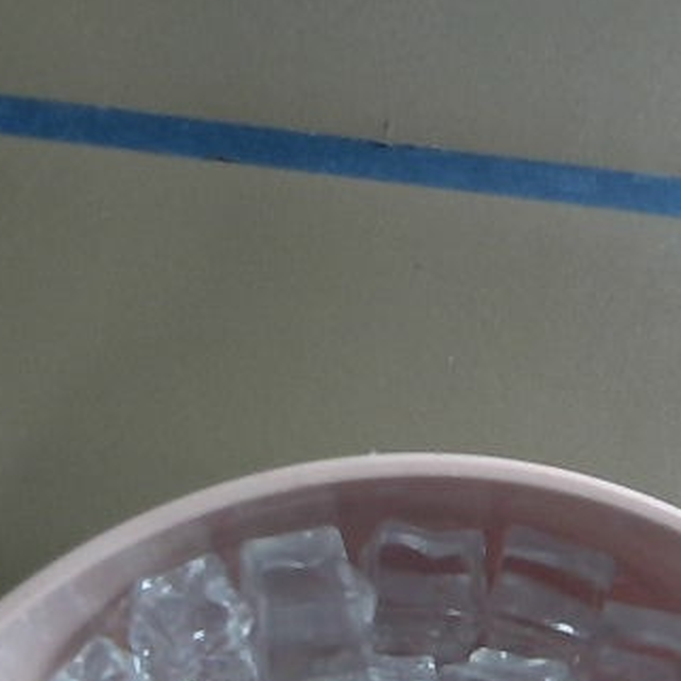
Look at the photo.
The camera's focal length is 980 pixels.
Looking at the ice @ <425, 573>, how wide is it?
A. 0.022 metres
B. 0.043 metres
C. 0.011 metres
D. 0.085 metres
A. 0.022 metres
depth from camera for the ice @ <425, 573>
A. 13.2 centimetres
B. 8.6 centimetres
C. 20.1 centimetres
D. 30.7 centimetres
C. 20.1 centimetres
